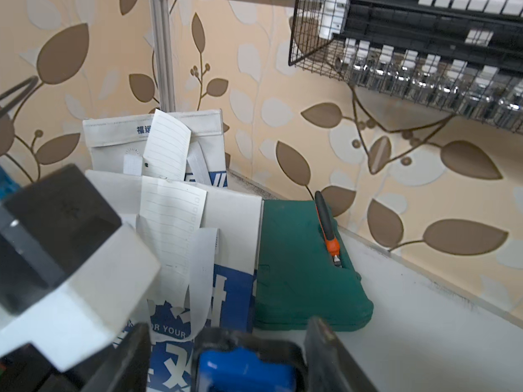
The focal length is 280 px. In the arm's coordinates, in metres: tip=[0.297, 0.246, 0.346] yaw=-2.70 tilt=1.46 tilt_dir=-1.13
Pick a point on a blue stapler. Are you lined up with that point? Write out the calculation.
Blue stapler: at (242, 385)
Spot straight below the gripper: (223, 355)
Error right in the picture ~ 0.006 m
Error up in the picture ~ -0.005 m
Picture right, in the arm's axes = (cos(yaw), sin(yaw)) = (cos(-2.70), sin(-2.70)) = (-0.904, -0.427)
Picture up, in the arm's axes = (-sin(yaw), cos(yaw)) = (0.427, -0.904)
Move = error right * picture right + error up * picture up = 0.006 * (-0.904, -0.427) + (-0.005) * (0.427, -0.904) = (-0.008, 0.002) m
Goal = tip + move = (0.297, 0.246) + (-0.008, 0.002) = (0.289, 0.248) m
Distance to move = sqrt((-0.008)**2 + 0.002**2) = 0.008 m
Lined up (within 0.02 m)? 0.008 < 0.02, so yes
